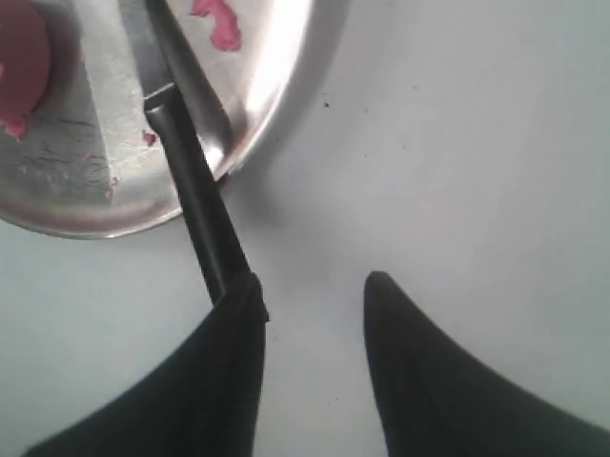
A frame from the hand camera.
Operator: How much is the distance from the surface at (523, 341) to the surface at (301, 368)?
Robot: About 11 cm.
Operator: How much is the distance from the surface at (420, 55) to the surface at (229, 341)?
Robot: About 17 cm.
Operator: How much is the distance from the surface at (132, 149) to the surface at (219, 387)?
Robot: About 20 cm.
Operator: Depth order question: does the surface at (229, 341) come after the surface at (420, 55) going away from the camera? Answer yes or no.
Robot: No.
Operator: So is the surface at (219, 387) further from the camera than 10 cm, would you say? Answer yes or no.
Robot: No.
